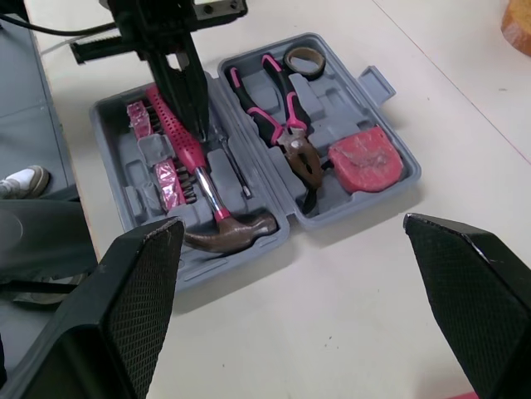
To grasp the red tape measure at (364, 156), the gripper must open about 5.8 cm.
Checking the tape roll at (302, 60) against the hammer at (233, 230), the farther from the camera turns out to be the tape roll.
From the viewpoint of this photo, the red tape measure at (364, 156) is 28.3 cm away.
